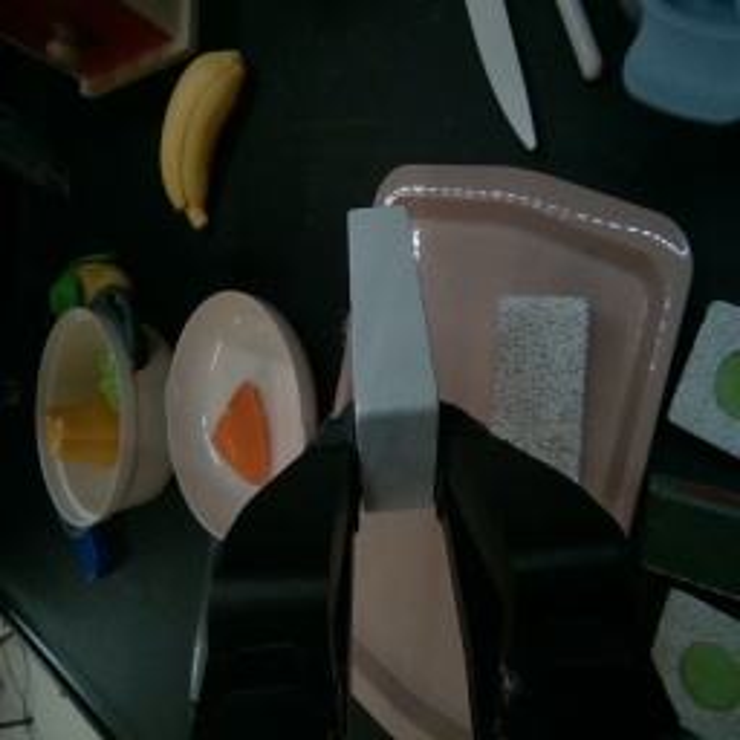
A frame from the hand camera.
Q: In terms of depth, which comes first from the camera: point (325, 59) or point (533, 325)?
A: point (533, 325)
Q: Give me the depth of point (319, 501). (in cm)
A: around 8.9 cm
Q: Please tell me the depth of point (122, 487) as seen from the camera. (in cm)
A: around 30.4 cm
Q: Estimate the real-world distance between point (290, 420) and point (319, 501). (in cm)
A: around 19.6 cm
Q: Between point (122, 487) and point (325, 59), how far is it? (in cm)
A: around 24.6 cm
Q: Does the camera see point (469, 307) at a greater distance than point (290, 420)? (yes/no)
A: no
